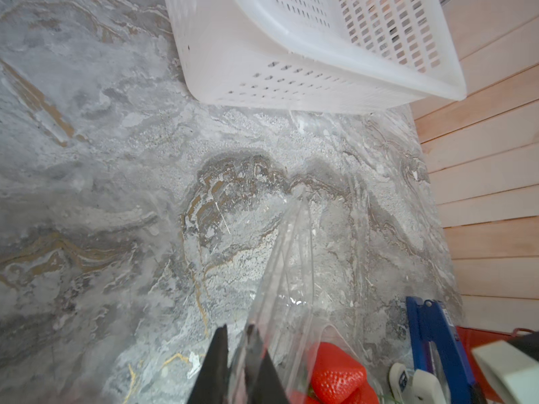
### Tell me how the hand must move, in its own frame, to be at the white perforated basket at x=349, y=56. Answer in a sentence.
Using the gripper's own axes, the move from the fingertips to the white perforated basket at x=349, y=56 is 6.3cm to the right, 10.1cm up and 8.7cm forward.

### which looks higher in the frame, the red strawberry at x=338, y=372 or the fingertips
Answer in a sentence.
In the frame, the fingertips appear higher than the red strawberry at x=338, y=372.

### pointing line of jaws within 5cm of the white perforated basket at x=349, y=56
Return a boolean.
False

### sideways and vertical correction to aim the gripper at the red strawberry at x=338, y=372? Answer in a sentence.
To aim the arm at the red strawberry at x=338, y=372, jog it 7.3cm to the right and 8.6cm down.

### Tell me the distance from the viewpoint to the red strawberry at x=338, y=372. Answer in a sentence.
Relative to the camera, the red strawberry at x=338, y=372 sits at a depth of 16.4cm.

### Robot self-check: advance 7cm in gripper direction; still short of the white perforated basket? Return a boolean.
True

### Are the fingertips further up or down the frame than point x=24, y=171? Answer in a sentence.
The fingertips are further down in the frame.

